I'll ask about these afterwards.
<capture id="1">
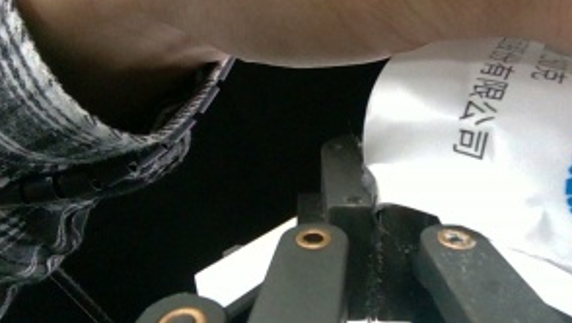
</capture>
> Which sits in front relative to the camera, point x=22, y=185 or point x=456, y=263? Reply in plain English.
Out of point x=22, y=185 and point x=456, y=263, closest to the camera is point x=456, y=263.
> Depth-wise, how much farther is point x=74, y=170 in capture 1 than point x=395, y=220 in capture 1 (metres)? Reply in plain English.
The extra depth of point x=74, y=170 in capture 1 over point x=395, y=220 in capture 1 is 0.08 meters.
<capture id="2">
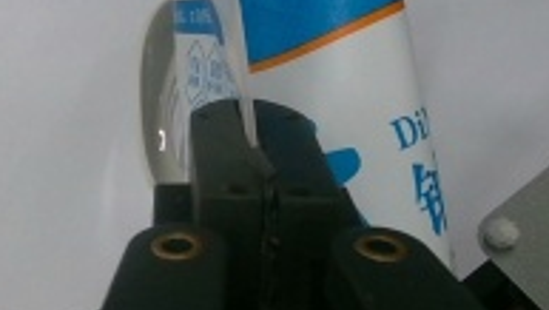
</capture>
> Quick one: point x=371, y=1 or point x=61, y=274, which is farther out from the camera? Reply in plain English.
Given point x=61, y=274 and point x=371, y=1, the farther one from the lens is point x=61, y=274.
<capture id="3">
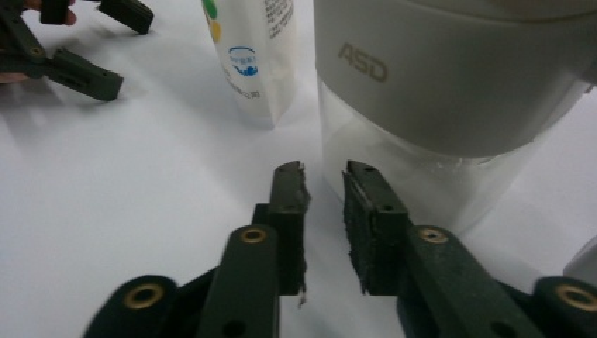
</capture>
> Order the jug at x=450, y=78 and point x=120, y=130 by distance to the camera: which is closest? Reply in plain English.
Between the jug at x=450, y=78 and point x=120, y=130, the one more in the foreground is the jug at x=450, y=78.
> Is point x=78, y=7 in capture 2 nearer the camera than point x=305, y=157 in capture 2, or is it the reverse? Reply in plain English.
Comparing point x=78, y=7 in capture 2 and point x=305, y=157 in capture 2, the smaller distance from the camera belongs to point x=305, y=157 in capture 2.
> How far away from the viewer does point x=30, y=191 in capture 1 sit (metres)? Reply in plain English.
Point x=30, y=191 in capture 1 sits 0.17 meters from the camera.
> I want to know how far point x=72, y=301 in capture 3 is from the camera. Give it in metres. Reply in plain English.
Along the camera's viewing axis, point x=72, y=301 in capture 3 is 0.14 meters out.
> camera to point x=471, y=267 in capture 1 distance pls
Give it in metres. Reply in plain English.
Along the camera's viewing axis, point x=471, y=267 in capture 1 is 0.06 meters out.
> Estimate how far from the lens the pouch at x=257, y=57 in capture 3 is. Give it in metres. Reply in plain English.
The photo places the pouch at x=257, y=57 in capture 3 at a depth of 0.16 meters.
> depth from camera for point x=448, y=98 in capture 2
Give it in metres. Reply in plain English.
Point x=448, y=98 in capture 2 has a depth from the camera of 0.28 meters.
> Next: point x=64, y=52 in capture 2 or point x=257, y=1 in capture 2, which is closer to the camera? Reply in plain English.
When point x=64, y=52 in capture 2 and point x=257, y=1 in capture 2 are compared by distance to the camera, the closer is point x=257, y=1 in capture 2.
